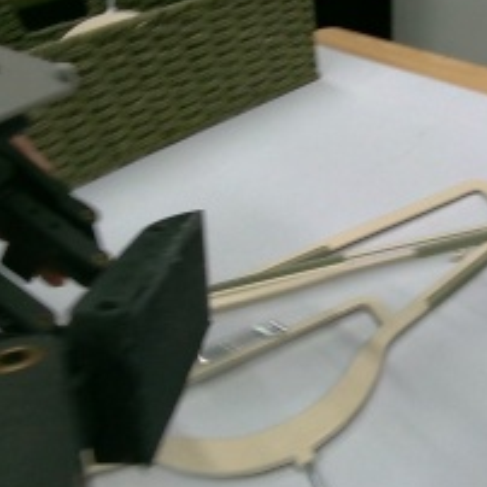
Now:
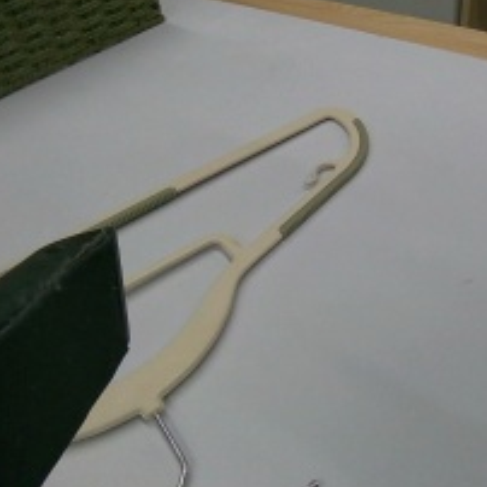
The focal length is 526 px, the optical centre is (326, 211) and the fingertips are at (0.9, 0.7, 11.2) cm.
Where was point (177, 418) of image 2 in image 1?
[325, 472]
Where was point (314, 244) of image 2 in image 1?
[458, 321]
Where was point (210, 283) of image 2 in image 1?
[361, 344]
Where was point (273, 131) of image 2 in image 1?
[423, 199]
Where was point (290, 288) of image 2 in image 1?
[435, 361]
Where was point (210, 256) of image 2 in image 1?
[360, 318]
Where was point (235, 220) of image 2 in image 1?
[384, 286]
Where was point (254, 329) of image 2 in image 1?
[399, 397]
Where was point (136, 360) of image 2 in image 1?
[292, 407]
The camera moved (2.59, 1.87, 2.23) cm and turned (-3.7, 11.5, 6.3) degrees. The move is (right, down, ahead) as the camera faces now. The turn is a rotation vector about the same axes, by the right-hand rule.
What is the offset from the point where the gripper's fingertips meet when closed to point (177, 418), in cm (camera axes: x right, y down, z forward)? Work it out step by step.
In image 1: (325, 472)
Lens distortion: small
Corrected for the turn = (325, 472) rotated by (3.7, -11.5, -6.3) degrees = (246, 439)
Disparity in x = 246 - 177 = 69 px
Pixels from centre = 246 - 326 = -80 px
Depth = (focal length * move right - pixels from centre * move ahead) / disparity = (526 * 2.59 - (-80) * 2.23) / 69 = (1362.34 - (-178.4)) / 69 = 1540.74 / 69 = 22.3 cm
Right of the camera = (x - centre x) * depth / focal length = (177 - 326) * 22.3 / 526 = -6.3 cm
Down from the camera = (y - centre y) * depth / focal length = (418 - 211) * 22.3 / 526 = 8.8 cm
From the fingertips = (right, down, depth) - fingertips = (-6.3, 8.8, 22.3) - (0.9, 0.7, 11.2) = (-7.2, 8.1, 11.1) cm
Would closing now pinch that exact spot? no
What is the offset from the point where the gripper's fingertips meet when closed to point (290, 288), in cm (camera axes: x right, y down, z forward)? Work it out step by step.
In image 1: (435, 361)
Lens distortion: small
Corrected for the turn = (435, 361) rotated by (3.7, -11.5, -6.3) degrees = (341, 315)
Disparity in x = 341 - 290 = 51 px
Pixels from centre = 341 - 326 = 15 px
Depth = (focal length * move right - pixels from centre * move ahead) / disparity = (526 * 2.59 - 15 * 2.23) / 51 = (1362.34 - 33.45) / 51 = 1328.89 / 51 = 26.1 cm
Right of the camera = (x - centre x) * depth / focal length = (290 - 326) * 26.1 / 526 = -1.8 cm
Down from the camera = (y - centre y) * depth / focal length = (288 - 211) * 26.1 / 526 = 3.8 cm
From the fingertips = (right, down, depth) - fingertips = (-1.8, 3.8, 26.1) - (0.9, 0.7, 11.2) = (-2.7, 3.1, 14.9) cm
Would closing now pinch that exact spot? no
